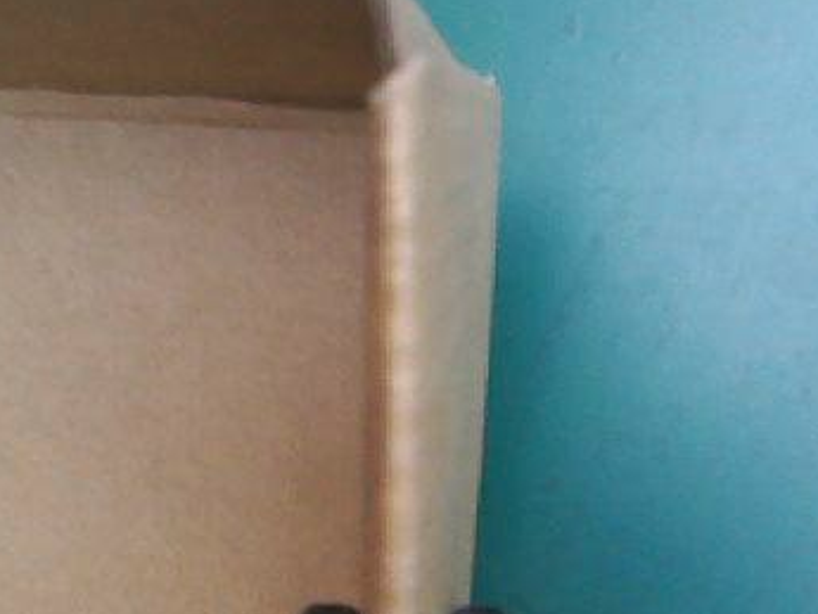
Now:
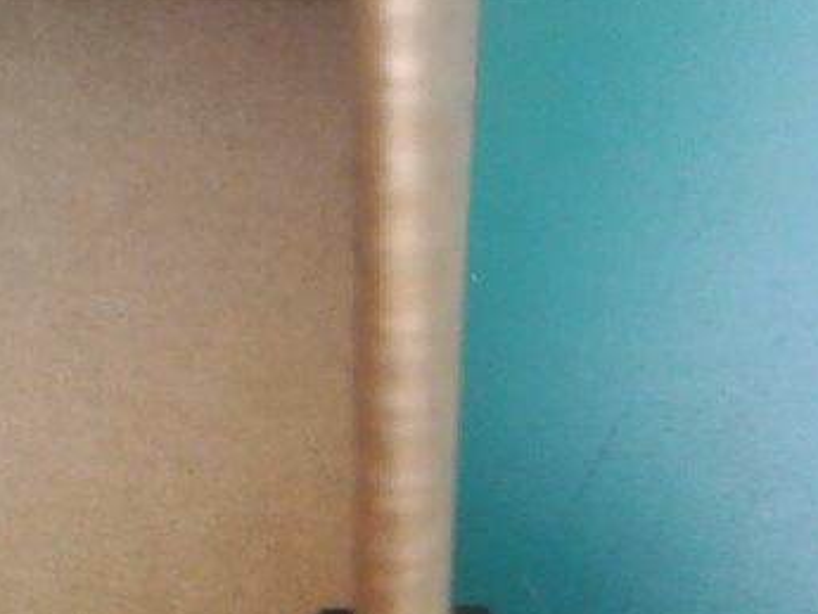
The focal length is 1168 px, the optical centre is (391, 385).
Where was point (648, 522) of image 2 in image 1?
[638, 365]
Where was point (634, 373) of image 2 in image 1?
[612, 91]
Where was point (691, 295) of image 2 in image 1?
out of view
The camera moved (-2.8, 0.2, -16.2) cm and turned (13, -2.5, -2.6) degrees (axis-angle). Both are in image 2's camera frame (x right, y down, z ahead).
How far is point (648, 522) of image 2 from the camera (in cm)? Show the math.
In image 1: (638, 365)
Lens distortion: small
Corrected for the turn = (638, 365) rotated by (-13, 2.5, 2.6) degrees = (693, 648)
Parallax in y = 648 - 522 = 126 px
Pixels from centre = 648 - 385 = 263 px
Depth = (focal length * move down - pixels from centre * move ahead) / parallax = (1168 * 0.2 - 263 * (-16.2)) / 126 = (233.6 - (-4260.6)) / 126 = 4494.2 / 126 = 35.7 cm
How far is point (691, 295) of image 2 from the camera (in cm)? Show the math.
In image 1: out of view, so can't triangulate
Depth by eye ≈ 36.6 cm
